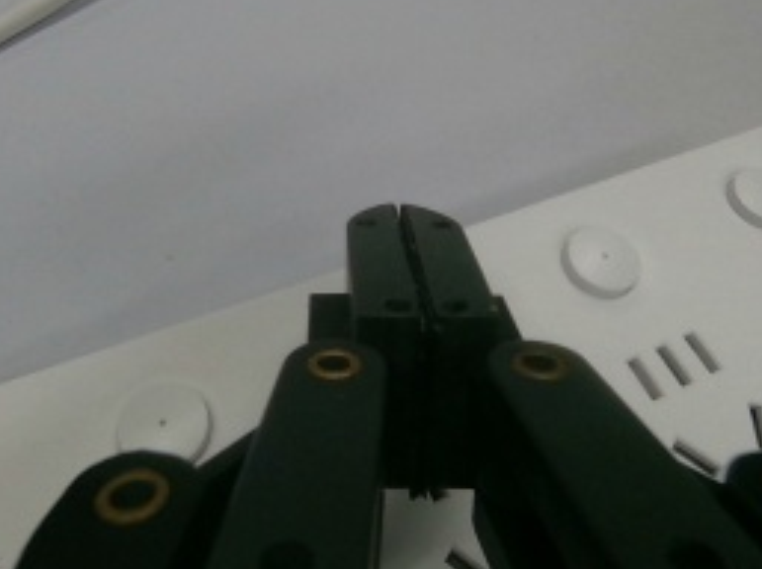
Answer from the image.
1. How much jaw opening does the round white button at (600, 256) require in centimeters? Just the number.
1.4
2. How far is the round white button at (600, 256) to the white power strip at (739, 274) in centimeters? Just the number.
2.8
